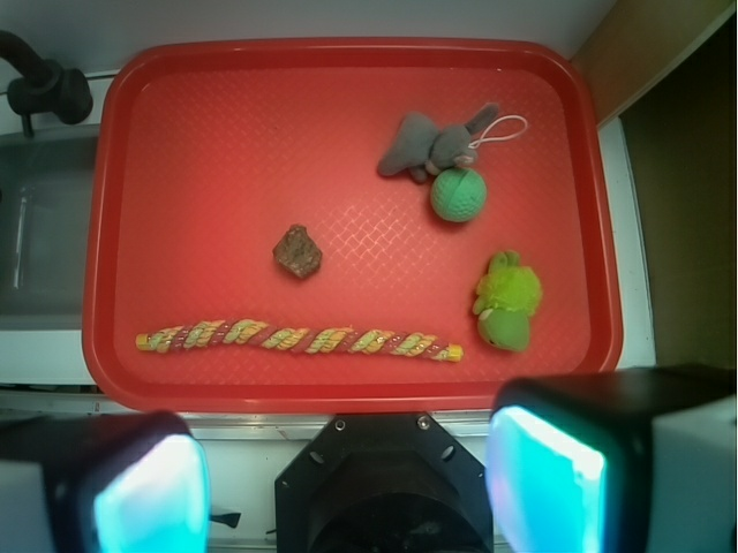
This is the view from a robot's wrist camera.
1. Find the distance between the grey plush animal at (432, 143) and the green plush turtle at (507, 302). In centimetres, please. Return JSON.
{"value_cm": 13.3}
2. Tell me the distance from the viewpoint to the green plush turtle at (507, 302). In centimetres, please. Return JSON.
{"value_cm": 27.1}
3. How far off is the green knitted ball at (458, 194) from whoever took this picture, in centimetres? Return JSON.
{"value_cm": 27.9}
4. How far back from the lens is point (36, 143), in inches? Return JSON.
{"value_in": 12.3}
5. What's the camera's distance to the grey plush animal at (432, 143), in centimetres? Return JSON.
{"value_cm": 29.0}
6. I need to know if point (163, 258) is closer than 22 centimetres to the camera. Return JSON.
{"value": false}
